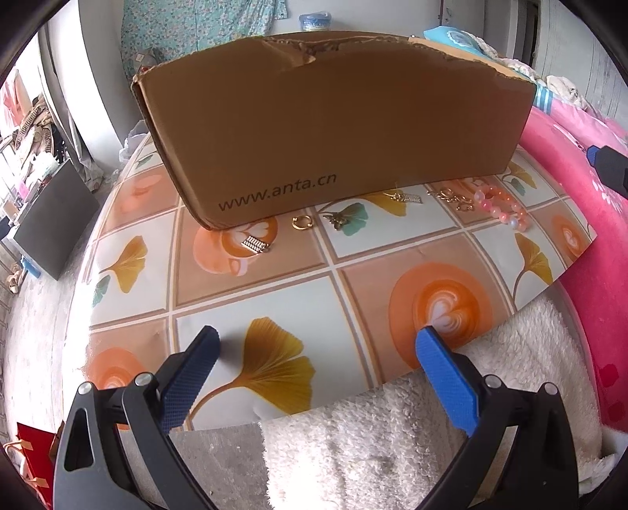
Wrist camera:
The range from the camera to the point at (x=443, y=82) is 100 mm.
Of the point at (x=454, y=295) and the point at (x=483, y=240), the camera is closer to the point at (x=454, y=295).
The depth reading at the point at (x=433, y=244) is 143 mm.
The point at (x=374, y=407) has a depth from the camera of 105 mm.
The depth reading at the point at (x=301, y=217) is 160 mm.
